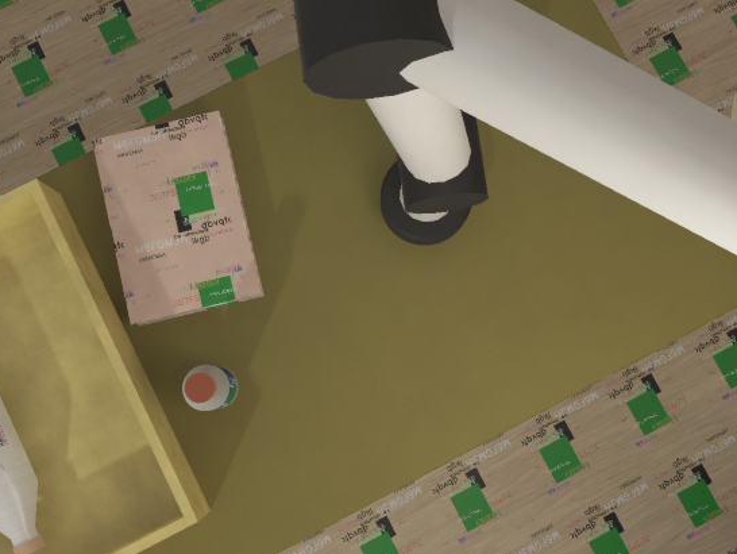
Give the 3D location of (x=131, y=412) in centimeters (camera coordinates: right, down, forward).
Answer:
(-26.5, 15.2, 93.2)

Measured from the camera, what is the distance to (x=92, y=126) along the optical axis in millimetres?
1859

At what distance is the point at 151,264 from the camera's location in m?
0.93

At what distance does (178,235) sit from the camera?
0.93 metres

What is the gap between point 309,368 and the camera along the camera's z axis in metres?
0.94

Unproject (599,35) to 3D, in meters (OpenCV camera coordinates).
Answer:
(0.276, -0.287, 1.000)

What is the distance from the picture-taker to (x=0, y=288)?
3.109ft

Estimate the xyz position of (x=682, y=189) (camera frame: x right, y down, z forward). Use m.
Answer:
(0.161, -0.045, 0.432)

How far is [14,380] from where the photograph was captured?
0.94m

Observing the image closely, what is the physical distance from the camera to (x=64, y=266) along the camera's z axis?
3.123ft

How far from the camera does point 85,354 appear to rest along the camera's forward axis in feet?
3.08

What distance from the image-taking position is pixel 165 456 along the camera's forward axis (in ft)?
2.81
